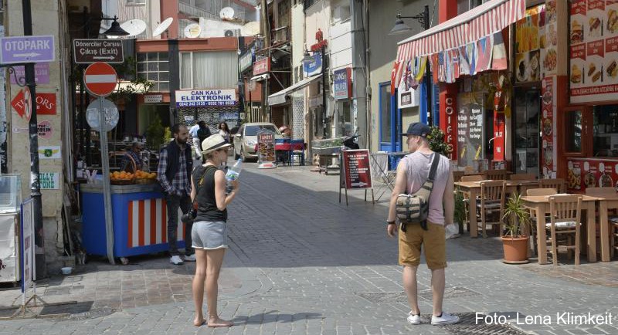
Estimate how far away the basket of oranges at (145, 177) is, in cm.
1078.1
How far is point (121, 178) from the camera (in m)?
10.688
